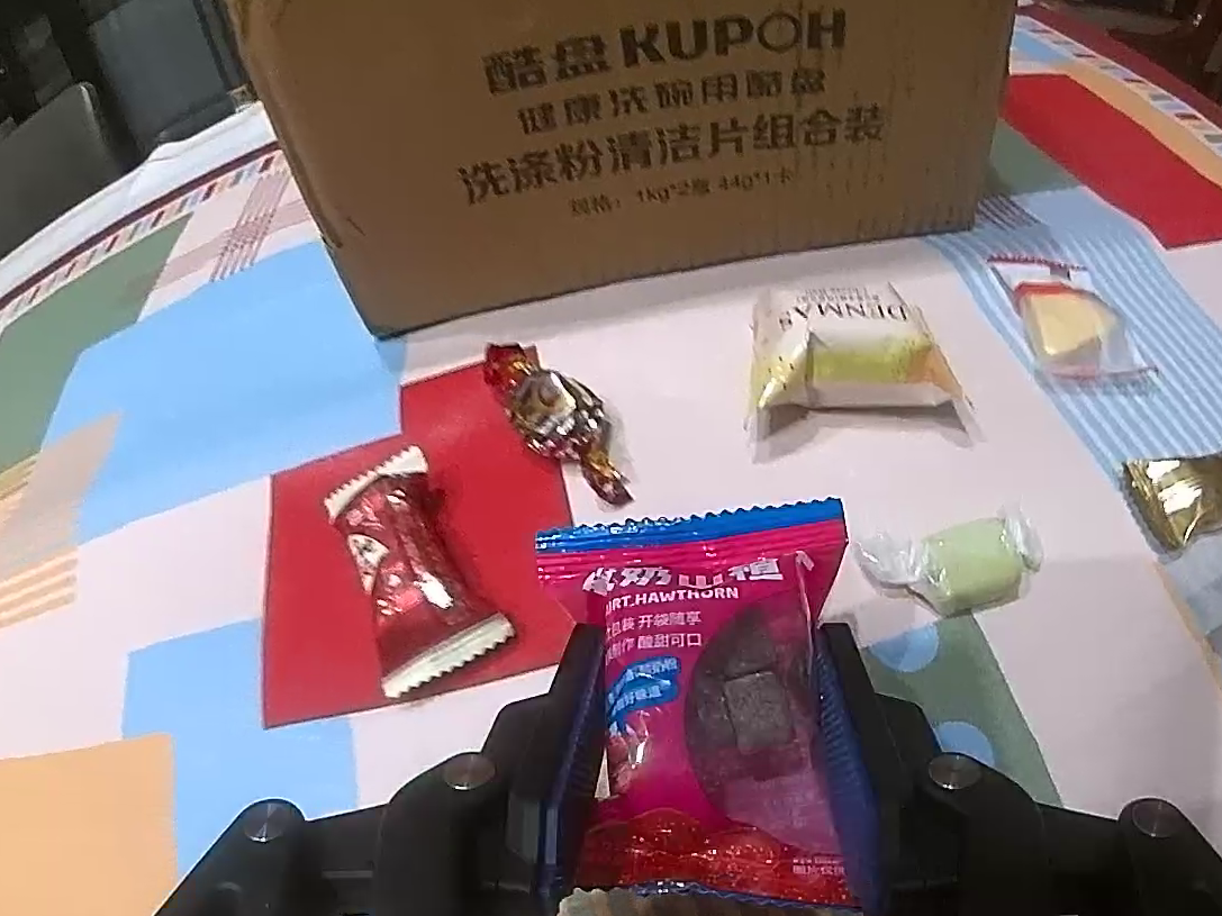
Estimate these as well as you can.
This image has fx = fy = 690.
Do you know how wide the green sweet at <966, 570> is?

0.021 metres

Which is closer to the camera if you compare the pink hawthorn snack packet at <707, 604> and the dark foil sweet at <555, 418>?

The pink hawthorn snack packet

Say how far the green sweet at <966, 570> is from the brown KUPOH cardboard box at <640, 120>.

0.152 metres

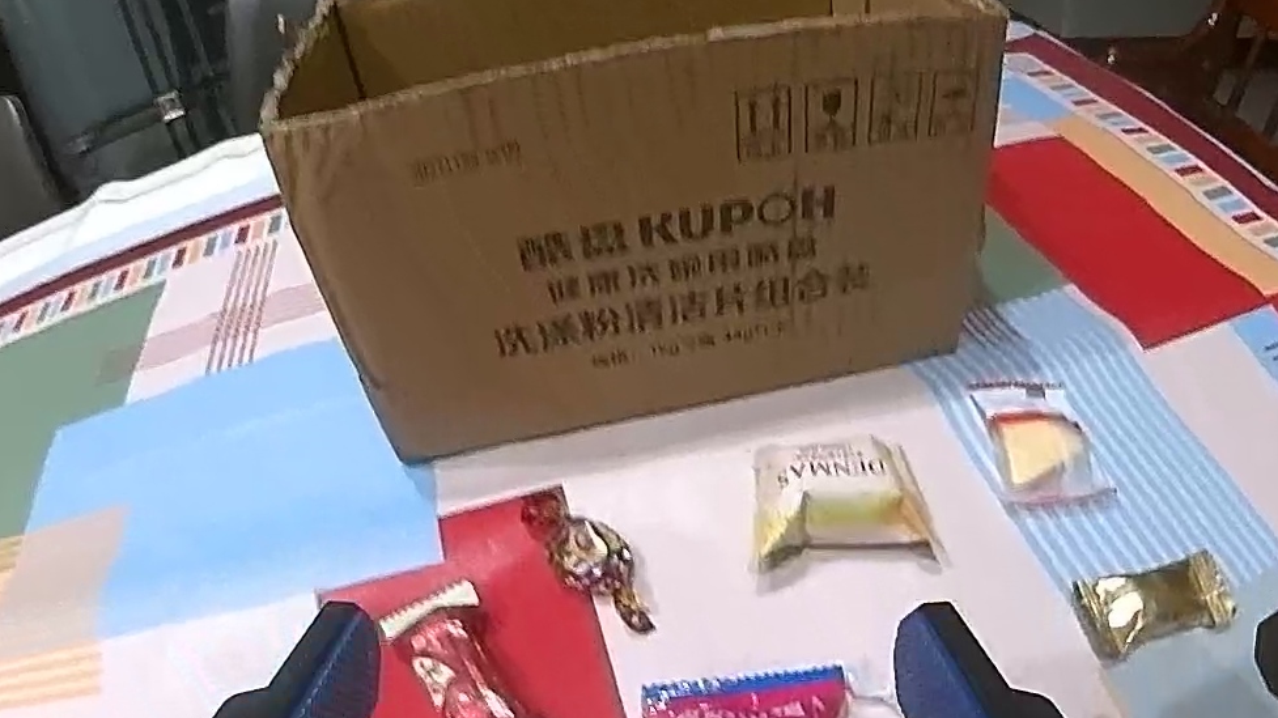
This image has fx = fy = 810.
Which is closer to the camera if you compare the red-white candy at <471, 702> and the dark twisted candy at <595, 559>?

The red-white candy

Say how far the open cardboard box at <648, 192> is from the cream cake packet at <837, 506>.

0.113 metres

